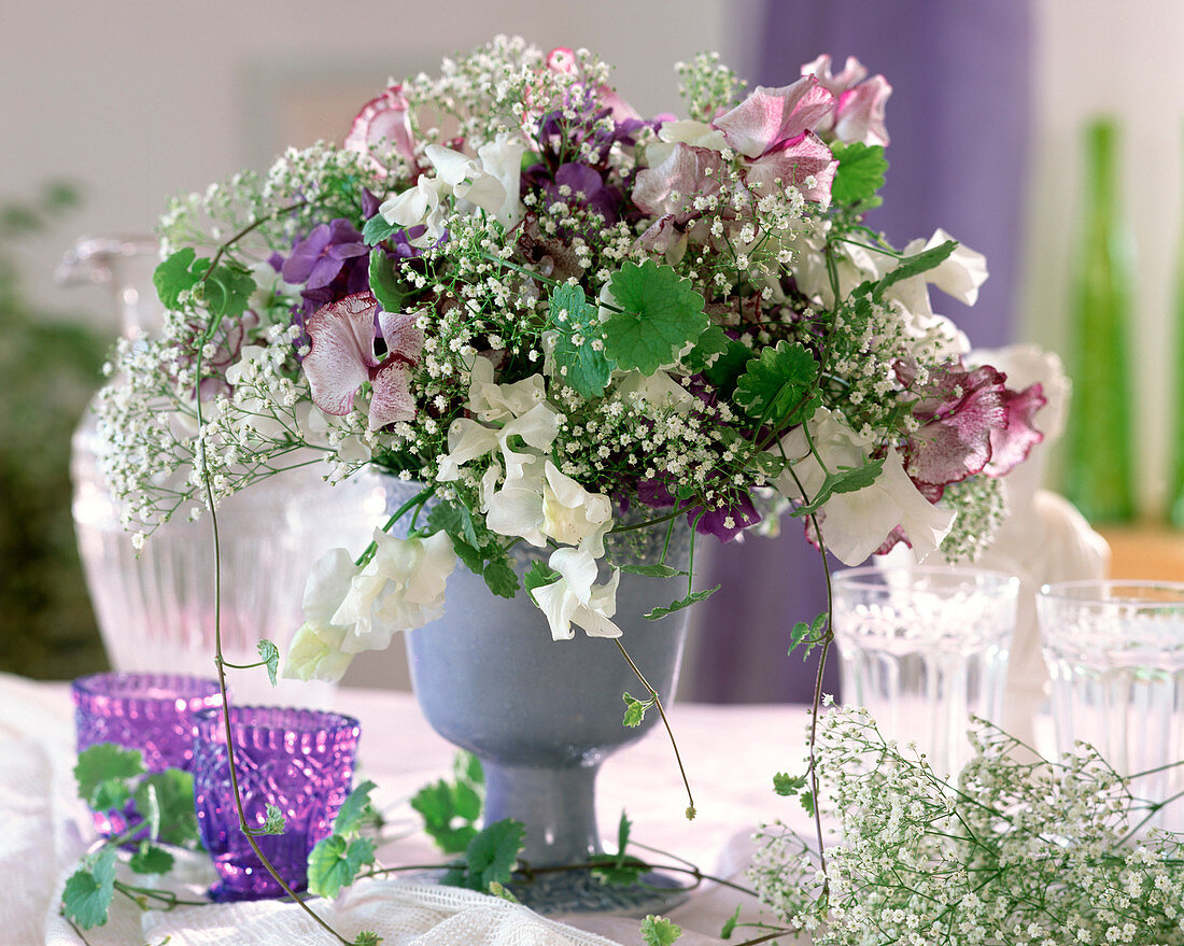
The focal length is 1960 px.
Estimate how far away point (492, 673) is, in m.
0.781
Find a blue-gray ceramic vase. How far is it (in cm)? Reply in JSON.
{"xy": [552, 714], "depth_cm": 78.1}
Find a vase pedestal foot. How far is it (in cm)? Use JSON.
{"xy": [600, 894], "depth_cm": 79.9}
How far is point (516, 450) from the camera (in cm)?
68.9
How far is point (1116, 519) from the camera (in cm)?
181.0
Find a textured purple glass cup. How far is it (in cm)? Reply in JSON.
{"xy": [276, 779], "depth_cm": 77.9}
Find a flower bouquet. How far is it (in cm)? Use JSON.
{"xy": [568, 342], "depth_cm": 67.3}
